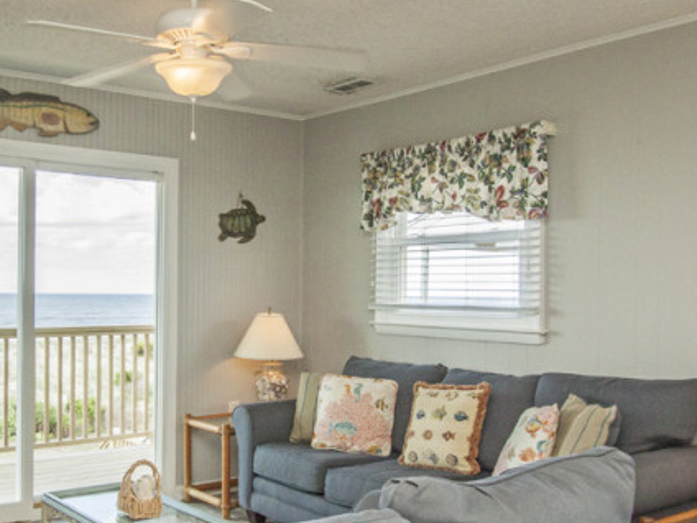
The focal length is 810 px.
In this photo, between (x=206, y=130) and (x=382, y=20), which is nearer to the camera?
(x=382, y=20)

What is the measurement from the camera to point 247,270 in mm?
5236

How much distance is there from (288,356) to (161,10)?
2260mm

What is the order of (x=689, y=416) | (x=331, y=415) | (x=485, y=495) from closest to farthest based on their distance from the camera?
(x=485, y=495)
(x=689, y=416)
(x=331, y=415)

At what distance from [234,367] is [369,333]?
0.90 metres

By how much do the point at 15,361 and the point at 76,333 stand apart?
0.41 meters

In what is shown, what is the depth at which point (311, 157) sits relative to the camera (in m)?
5.52

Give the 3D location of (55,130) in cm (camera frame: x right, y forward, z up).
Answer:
(-166, 440, 74)

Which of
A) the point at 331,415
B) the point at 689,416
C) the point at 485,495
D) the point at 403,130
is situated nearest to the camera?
the point at 485,495

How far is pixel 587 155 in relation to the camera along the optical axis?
4.06 metres

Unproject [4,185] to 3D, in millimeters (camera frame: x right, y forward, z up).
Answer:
(-1903, 4265, 427)

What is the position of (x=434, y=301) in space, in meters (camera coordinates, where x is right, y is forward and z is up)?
(0.48, 4.67, -0.23)

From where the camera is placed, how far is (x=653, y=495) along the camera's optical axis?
303 cm

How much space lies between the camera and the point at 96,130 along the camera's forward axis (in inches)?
180

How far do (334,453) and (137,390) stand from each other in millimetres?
1513

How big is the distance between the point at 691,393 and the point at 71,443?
10.7 ft

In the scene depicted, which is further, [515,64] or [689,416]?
[515,64]

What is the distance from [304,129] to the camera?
18.3ft

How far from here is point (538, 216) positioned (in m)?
4.15

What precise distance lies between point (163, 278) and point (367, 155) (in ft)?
4.79

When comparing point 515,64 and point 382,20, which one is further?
point 515,64

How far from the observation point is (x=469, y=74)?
14.9 ft

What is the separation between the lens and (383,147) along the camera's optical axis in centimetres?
500
